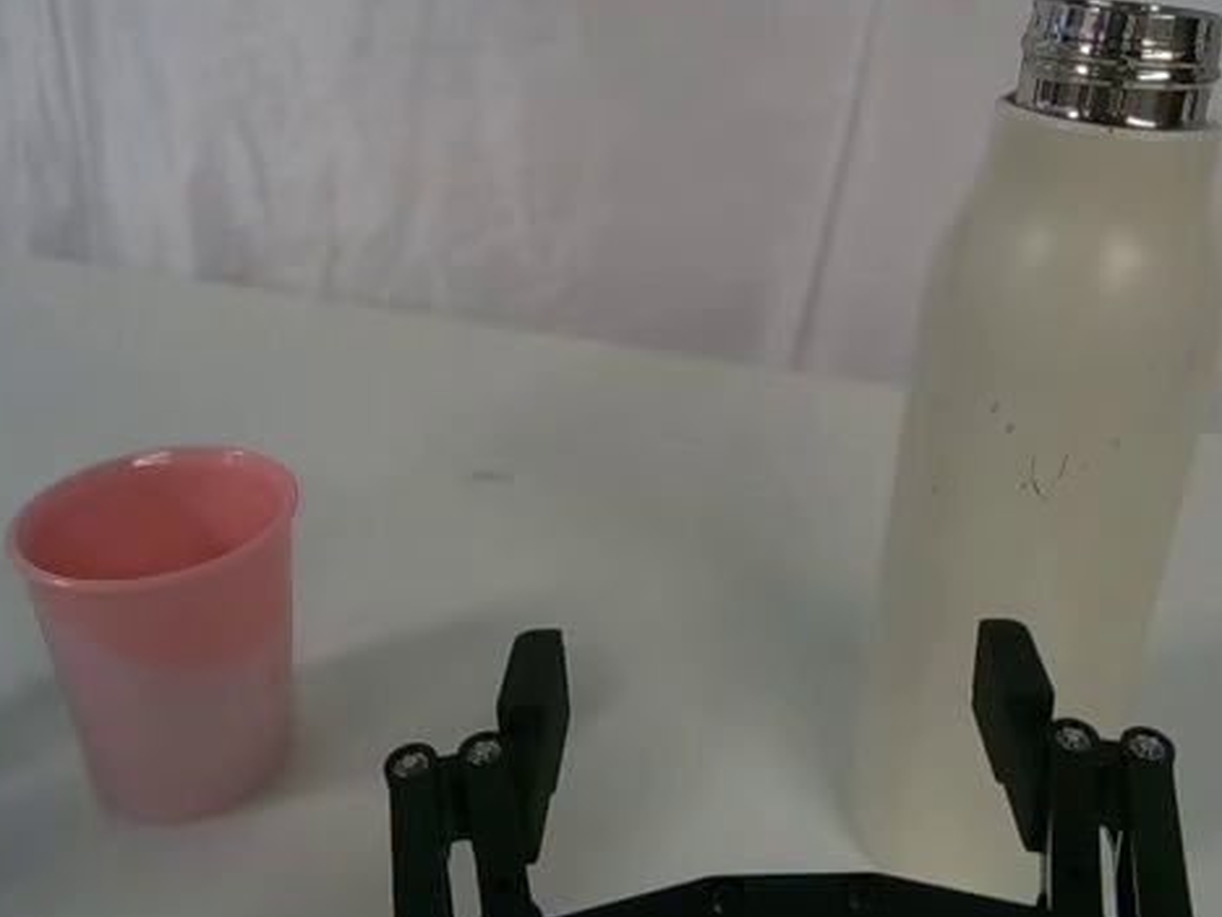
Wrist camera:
<question>Give the true size of the cup lid near (157, 623) along its longest axis. Give it in inches. Tell me briefly.</question>
<answer>Looks like 3.9 inches.</answer>
<question>What's the camera depth reading for the thermos near (1053, 466) in inches? Tell me briefly.</question>
<answer>Approximately 8.6 inches.</answer>
